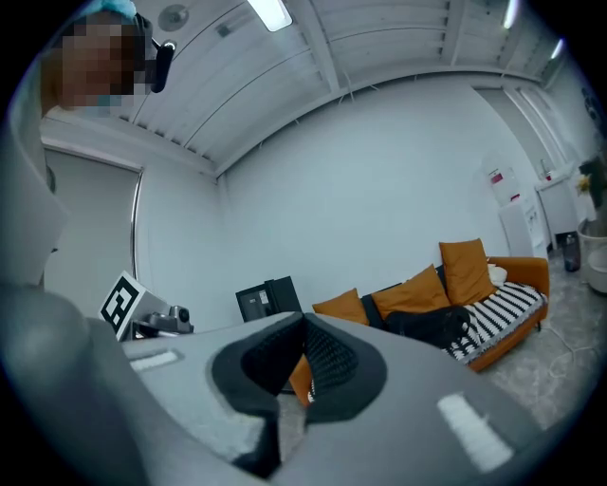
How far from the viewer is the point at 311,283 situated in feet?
4.447

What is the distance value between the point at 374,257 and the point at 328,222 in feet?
1.705

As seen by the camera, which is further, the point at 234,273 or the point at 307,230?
the point at 234,273

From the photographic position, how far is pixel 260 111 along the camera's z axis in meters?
1.344

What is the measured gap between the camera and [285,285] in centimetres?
129.5

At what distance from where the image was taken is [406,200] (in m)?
1.079

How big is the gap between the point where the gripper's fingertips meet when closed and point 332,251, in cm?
122.6

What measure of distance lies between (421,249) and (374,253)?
1.366ft

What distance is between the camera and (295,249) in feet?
4.735

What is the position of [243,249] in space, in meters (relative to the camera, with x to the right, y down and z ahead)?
(-0.766, 0.098, 1.713)

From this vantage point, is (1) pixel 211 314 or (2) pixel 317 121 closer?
(1) pixel 211 314

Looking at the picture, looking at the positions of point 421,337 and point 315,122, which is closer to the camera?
point 421,337

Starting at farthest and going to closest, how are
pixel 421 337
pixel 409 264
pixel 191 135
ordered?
pixel 191 135
pixel 409 264
pixel 421 337

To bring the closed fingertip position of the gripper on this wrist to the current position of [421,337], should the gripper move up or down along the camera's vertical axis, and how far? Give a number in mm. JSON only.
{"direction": "down", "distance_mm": 482}

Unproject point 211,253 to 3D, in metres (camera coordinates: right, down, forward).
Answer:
(-1.093, 0.148, 1.521)

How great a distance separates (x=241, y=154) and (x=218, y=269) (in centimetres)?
152.5

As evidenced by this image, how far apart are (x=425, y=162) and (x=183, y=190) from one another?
8.538ft

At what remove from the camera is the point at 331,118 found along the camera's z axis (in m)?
1.394

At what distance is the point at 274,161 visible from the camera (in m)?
1.636

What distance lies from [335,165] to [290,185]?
0.521 metres

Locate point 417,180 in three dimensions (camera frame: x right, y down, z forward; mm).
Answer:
(1024, -548, 1040)

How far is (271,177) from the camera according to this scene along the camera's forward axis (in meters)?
1.631

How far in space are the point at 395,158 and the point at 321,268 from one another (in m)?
1.282

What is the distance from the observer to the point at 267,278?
60.74 inches

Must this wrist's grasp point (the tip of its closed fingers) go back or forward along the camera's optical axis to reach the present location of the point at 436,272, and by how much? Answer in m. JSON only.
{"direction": "forward", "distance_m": 0.739}

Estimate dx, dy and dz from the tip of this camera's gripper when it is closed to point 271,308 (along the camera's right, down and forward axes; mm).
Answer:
(-251, 474, 951)

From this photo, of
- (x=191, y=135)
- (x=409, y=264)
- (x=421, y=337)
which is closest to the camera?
(x=421, y=337)
